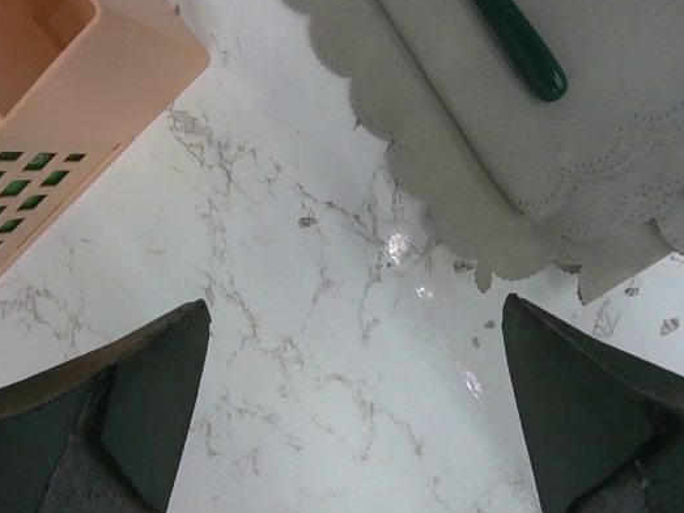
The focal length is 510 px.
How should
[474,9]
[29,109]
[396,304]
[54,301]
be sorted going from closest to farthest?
[29,109], [474,9], [396,304], [54,301]

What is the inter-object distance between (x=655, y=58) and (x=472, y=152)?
8.9 cm

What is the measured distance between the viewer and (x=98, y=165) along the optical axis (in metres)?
0.291

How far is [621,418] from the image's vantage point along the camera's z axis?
0.081 meters

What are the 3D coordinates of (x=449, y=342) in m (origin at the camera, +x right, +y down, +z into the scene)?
(0.057, 0.045, 0.271)

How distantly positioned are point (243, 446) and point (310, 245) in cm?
13.0

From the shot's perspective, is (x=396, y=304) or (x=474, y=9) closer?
(x=474, y=9)

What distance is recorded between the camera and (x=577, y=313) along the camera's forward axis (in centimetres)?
25.4

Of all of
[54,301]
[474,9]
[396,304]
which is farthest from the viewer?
[54,301]

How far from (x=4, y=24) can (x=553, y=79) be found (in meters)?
0.261

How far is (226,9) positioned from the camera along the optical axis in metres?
0.267

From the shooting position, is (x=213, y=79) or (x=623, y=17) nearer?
(x=623, y=17)

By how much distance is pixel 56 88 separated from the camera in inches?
8.15

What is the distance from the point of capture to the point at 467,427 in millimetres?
277

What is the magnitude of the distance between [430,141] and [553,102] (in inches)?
2.33

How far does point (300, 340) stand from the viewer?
290 millimetres

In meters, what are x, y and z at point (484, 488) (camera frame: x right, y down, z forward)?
(0.079, 0.128, 0.281)

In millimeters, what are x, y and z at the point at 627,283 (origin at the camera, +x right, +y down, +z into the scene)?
(140, 13, 247)

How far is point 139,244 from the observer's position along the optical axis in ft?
0.989

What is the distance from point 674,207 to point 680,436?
0.193 meters

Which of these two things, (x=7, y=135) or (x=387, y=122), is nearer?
(x=7, y=135)

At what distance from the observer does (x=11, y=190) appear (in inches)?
10.18

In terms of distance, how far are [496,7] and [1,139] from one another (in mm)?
220
